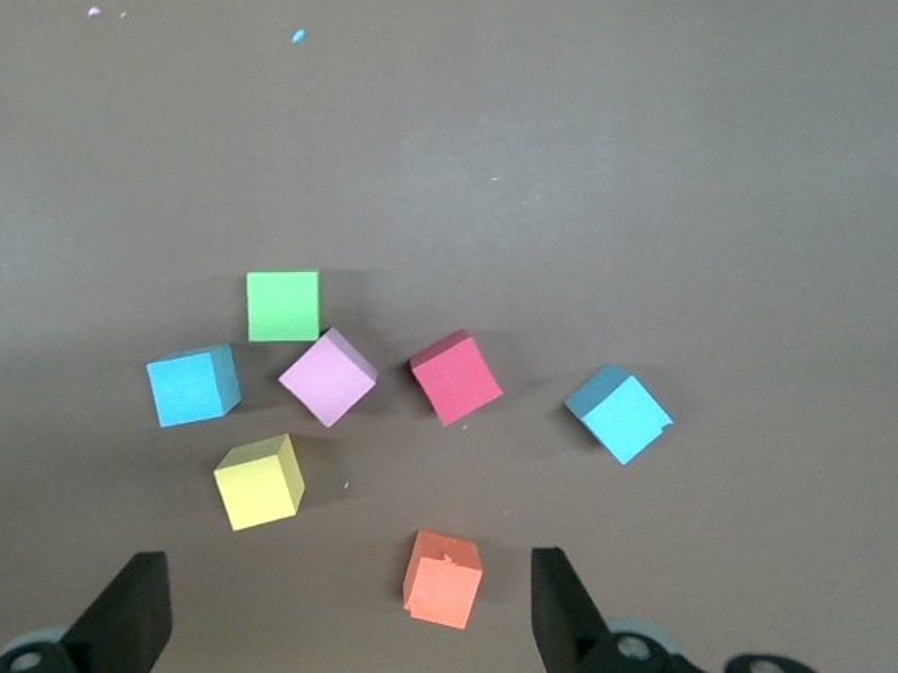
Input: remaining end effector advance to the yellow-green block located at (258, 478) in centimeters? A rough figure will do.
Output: 38 cm
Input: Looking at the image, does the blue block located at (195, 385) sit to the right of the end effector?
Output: No
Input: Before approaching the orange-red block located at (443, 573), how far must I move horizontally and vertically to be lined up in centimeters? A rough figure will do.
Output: Right: 6 cm; down: 21 cm
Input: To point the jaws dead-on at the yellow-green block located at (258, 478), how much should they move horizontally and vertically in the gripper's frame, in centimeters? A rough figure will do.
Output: Left: 10 cm; down: 11 cm
